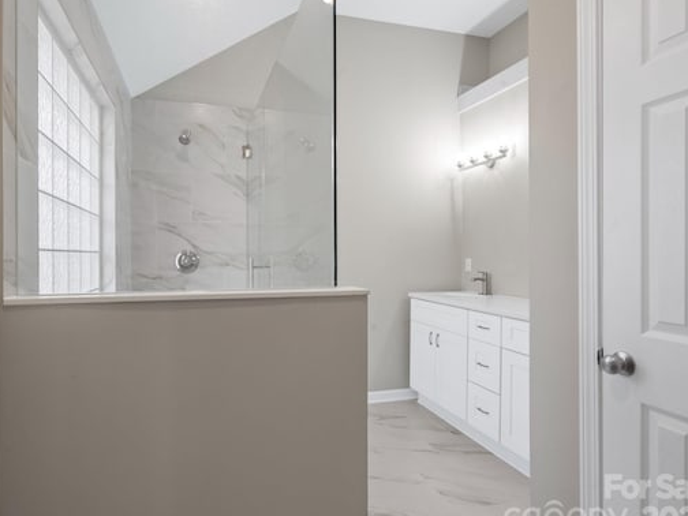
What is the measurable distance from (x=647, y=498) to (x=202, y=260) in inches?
59.7

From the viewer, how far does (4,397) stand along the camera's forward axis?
1061 mm

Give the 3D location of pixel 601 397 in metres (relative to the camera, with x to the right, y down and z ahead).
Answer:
(0.71, 0.39, 1.36)

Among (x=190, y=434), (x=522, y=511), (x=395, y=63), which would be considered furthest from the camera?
(x=395, y=63)

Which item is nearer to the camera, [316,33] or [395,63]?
[316,33]

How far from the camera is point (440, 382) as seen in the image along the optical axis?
3212 millimetres

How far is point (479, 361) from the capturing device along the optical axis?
278cm

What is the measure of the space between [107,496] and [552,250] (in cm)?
143

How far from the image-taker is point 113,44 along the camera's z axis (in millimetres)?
1742

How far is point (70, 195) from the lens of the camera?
1.47 meters

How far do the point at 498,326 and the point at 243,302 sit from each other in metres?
1.77

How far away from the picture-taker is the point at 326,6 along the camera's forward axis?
5.58 ft

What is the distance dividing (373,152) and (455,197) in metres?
0.76

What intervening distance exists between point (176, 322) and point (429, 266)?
9.27 ft

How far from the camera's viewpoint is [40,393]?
1.08 meters

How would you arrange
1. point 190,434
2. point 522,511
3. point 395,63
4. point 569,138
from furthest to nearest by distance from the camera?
point 395,63 → point 522,511 → point 569,138 → point 190,434

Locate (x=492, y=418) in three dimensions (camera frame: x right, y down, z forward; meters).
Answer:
(0.81, 0.89, 2.67)

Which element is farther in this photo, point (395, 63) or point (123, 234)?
point (395, 63)

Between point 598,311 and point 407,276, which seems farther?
point 407,276

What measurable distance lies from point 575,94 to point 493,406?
5.88ft

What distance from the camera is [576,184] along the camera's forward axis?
142cm

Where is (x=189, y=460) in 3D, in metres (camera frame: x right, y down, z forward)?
(-0.40, 0.52, 1.19)

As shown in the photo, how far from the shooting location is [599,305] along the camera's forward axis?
1361 mm
